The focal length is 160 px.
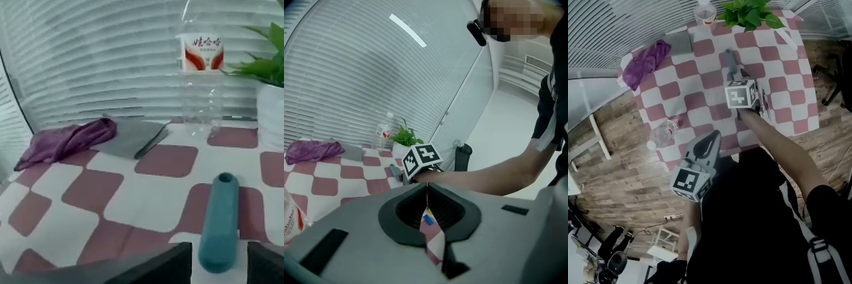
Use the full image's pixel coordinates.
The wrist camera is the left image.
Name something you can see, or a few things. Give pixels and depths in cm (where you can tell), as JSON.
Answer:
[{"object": "water bottle", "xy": [198, 50]}, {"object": "teal pen case", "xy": [218, 214], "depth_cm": 12.5}]

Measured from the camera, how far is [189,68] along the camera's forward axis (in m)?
0.205

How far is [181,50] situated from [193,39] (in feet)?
0.071

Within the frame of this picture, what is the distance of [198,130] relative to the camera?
0.268 metres

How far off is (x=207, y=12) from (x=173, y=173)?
21.5 cm

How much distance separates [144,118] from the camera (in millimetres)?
407

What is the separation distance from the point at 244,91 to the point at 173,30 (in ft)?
0.589

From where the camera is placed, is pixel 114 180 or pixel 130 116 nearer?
pixel 114 180

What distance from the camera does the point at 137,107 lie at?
16.26 inches

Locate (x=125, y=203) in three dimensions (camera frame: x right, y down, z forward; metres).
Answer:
(-0.023, 0.070, 0.197)

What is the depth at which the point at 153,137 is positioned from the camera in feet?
0.968

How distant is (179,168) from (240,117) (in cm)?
18.6

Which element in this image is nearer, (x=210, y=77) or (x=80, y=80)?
(x=210, y=77)

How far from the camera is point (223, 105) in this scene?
1.016ft

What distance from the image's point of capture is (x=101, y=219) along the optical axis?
0.616 ft

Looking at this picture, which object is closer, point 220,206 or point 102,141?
point 220,206

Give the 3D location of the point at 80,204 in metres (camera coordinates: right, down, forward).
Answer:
(-0.083, 0.077, 0.220)

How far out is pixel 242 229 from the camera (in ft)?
0.382
